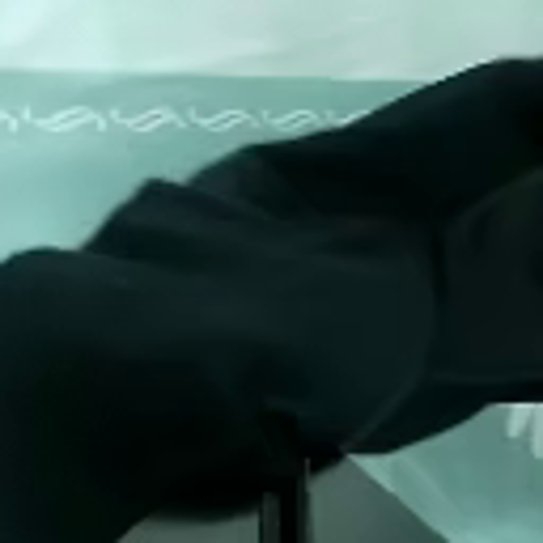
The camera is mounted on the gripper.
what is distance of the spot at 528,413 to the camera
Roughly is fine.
It's about 0.50 m away.
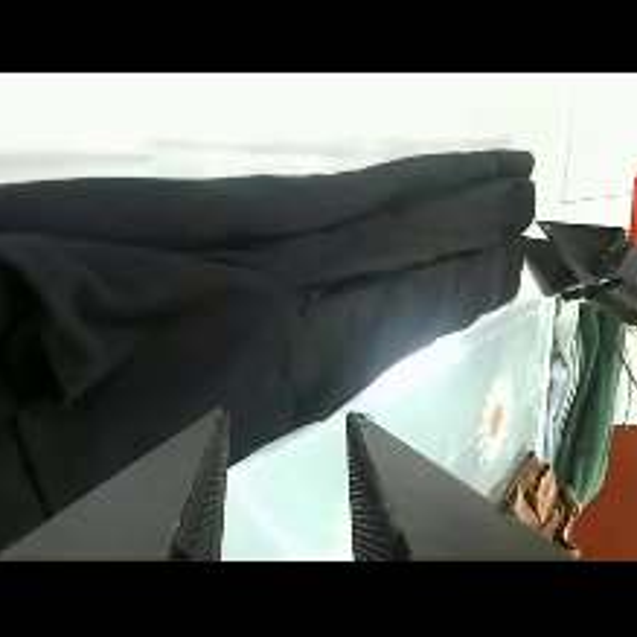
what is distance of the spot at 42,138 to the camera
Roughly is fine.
It's about 0.27 m away.
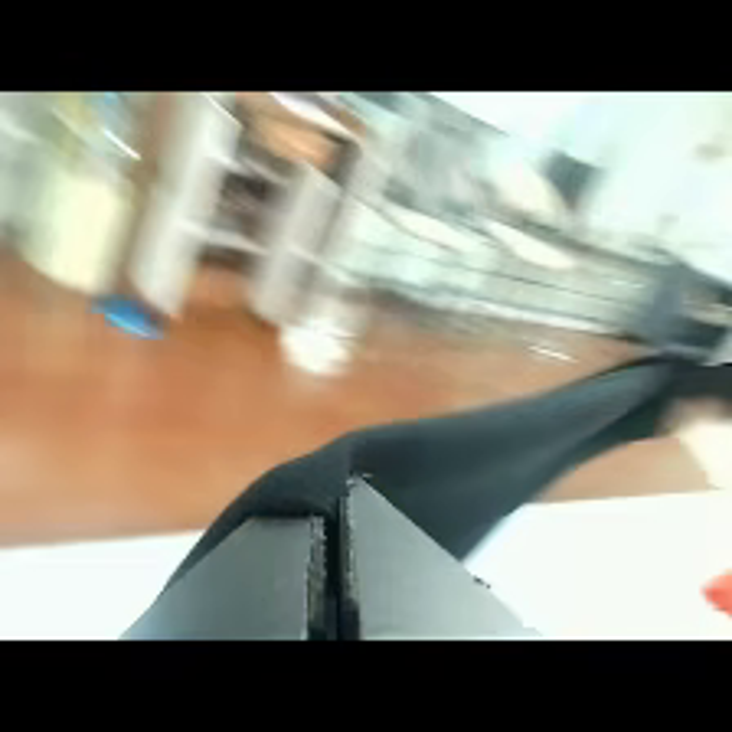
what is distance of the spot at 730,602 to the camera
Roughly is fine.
It's about 1.44 m away.
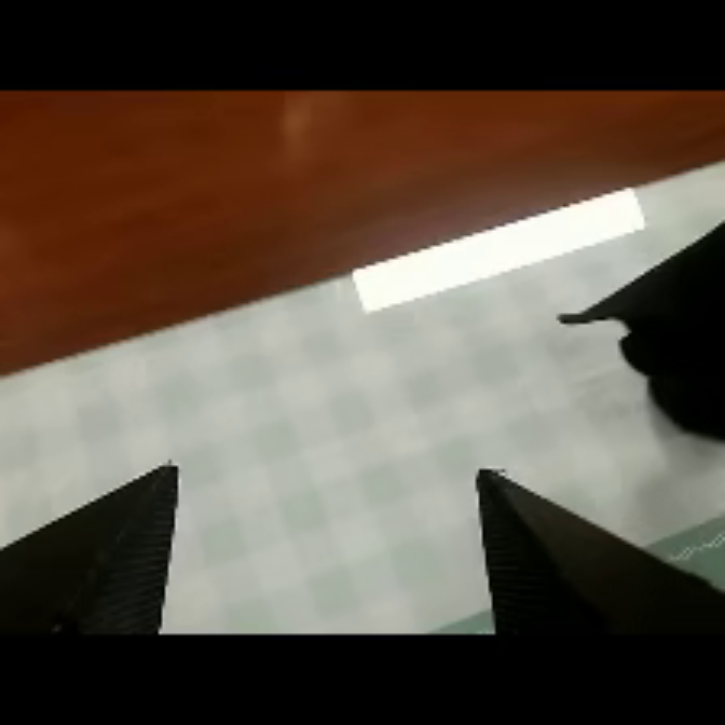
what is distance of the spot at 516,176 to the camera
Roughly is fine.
It's about 0.88 m away.
